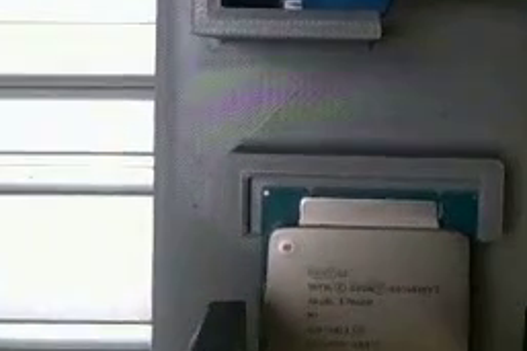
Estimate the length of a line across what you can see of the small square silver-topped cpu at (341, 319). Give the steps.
True size ≈ 4.2 cm
Edges: (263, 319), (468, 319)
Size in pixels = 468 - 263 = 205 px
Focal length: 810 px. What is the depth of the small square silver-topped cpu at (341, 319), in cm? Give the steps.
Distance from the camera = focal length · true size / size in pixels = 810 · 4.2 / 205 = 16.6 cm
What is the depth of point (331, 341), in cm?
16.7
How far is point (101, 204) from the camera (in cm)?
18.7
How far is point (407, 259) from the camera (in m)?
0.166
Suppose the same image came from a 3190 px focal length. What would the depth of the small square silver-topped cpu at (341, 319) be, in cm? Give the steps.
Distance from the camera = focal length · true size / size in pixels = 3190 · 4.2 / 205 = 65.4 cm
